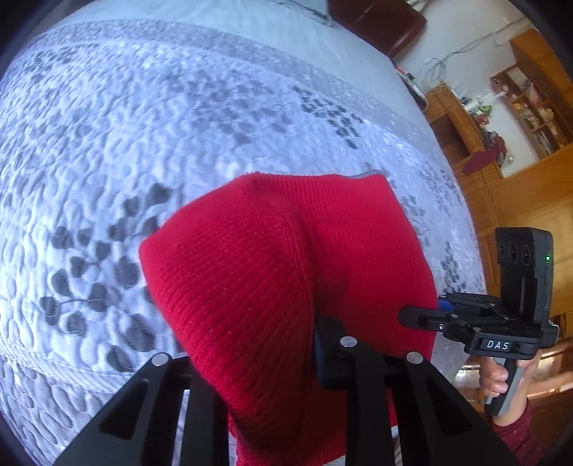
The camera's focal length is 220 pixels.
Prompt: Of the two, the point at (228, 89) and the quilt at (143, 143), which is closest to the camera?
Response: The quilt at (143, 143)

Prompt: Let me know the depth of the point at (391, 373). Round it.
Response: 0.06 metres

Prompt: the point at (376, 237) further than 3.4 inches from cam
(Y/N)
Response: Y

